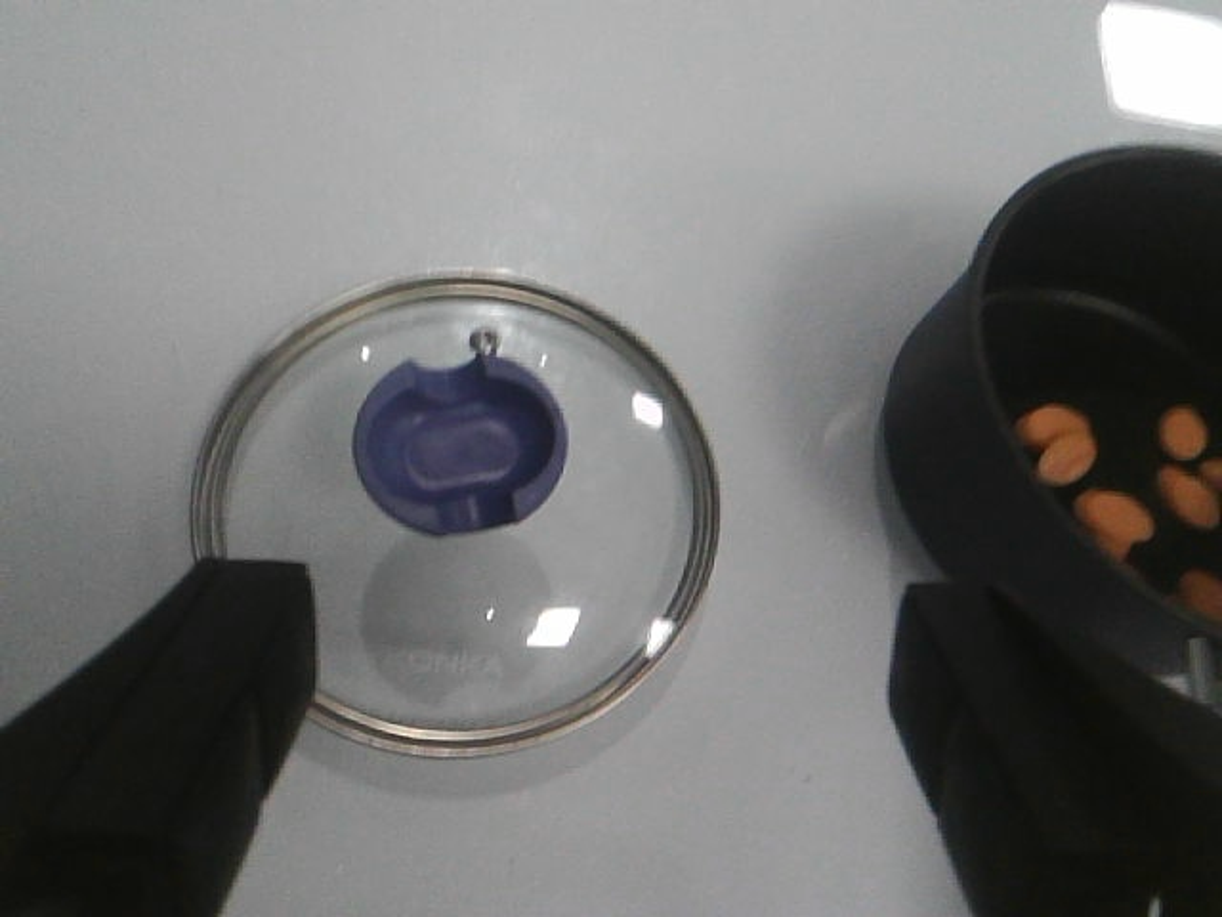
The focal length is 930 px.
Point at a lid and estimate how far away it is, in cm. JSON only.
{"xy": [482, 463], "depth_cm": 27.6}
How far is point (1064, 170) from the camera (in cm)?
29.8
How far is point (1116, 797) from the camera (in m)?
0.08
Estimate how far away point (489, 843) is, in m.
0.28
